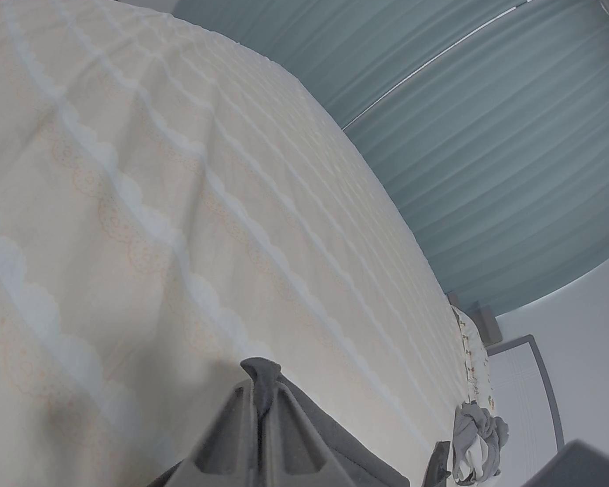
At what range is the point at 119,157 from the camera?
11.4cm

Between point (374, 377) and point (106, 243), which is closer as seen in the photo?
point (106, 243)

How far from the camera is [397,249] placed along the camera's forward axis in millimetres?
618

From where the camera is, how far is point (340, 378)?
18.6 centimetres

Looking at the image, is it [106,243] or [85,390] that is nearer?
[85,390]

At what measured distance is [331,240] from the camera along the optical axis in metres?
0.301

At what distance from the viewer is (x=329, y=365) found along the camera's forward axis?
0.182m

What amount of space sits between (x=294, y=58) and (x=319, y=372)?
166.8 centimetres

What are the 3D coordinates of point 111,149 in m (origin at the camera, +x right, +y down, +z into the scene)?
(-0.122, -0.066, 0.111)

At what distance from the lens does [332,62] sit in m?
1.197

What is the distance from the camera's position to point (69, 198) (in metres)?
0.080

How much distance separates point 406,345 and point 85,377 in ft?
1.382

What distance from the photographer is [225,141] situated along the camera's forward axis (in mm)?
223

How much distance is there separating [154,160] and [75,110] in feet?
0.246

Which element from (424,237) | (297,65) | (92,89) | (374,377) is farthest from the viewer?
(424,237)

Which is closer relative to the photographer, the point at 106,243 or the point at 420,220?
the point at 106,243

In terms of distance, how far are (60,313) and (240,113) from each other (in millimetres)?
312

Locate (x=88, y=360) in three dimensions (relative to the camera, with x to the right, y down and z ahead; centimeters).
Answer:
(-8.8, 4.8, 6.0)

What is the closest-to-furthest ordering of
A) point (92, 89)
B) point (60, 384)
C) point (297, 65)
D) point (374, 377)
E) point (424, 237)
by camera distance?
point (60, 384) → point (92, 89) → point (374, 377) → point (297, 65) → point (424, 237)

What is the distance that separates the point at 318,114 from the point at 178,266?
82.2 cm

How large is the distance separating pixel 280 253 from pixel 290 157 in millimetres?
193

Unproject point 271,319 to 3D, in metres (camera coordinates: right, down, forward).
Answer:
(-0.023, 0.054, 0.157)

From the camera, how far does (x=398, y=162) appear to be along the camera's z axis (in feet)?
4.447
